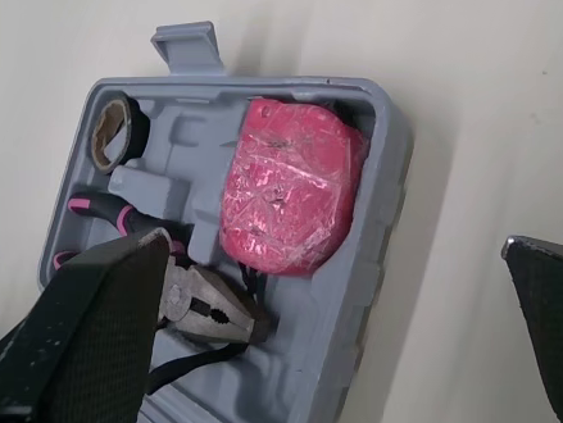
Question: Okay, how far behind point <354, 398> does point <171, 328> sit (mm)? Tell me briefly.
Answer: Around 46 millimeters, I think.

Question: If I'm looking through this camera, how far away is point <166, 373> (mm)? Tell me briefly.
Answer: Roughly 169 millimeters from the viewpoint.

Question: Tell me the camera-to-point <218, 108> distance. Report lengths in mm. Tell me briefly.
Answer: Around 226 millimeters.

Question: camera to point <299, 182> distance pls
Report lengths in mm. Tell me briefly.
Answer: I'd estimate 163 millimeters.

